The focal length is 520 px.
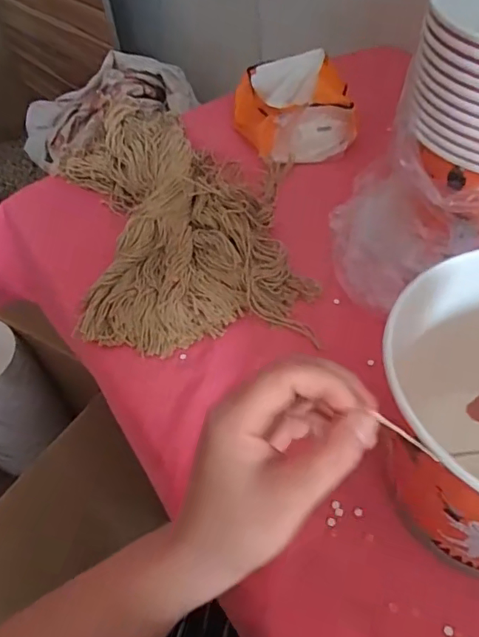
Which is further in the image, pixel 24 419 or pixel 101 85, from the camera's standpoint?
pixel 101 85

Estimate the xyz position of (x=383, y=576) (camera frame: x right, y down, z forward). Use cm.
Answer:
(8.8, 15.8, 31.8)

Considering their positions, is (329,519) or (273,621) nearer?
(273,621)

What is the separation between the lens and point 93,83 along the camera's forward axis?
1152 mm

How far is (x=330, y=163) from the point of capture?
59.8 cm

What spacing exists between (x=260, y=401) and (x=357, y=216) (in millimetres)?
309

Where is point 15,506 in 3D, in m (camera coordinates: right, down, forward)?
(-0.301, 0.254, 0.696)

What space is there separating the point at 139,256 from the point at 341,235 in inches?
7.38

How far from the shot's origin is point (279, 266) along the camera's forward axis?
0.460 m

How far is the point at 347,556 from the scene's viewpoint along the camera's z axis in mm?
327

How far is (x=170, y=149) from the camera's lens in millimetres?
546

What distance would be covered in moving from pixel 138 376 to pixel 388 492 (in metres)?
0.215

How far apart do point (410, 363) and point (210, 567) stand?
169 mm

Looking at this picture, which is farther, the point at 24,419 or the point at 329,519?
the point at 24,419

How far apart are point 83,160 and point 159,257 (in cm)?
19.8

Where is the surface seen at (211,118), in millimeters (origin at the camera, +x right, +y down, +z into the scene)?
(-37, -265, 691)

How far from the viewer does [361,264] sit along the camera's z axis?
0.458 meters

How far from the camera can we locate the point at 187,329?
44.4 cm

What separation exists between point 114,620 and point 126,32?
1409 millimetres

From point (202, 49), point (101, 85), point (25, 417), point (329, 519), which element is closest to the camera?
point (329, 519)

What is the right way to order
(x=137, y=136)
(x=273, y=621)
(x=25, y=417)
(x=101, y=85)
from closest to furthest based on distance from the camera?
(x=273, y=621) < (x=137, y=136) < (x=25, y=417) < (x=101, y=85)

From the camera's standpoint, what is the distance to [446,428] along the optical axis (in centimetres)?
31.9

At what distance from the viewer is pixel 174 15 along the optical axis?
1335 millimetres
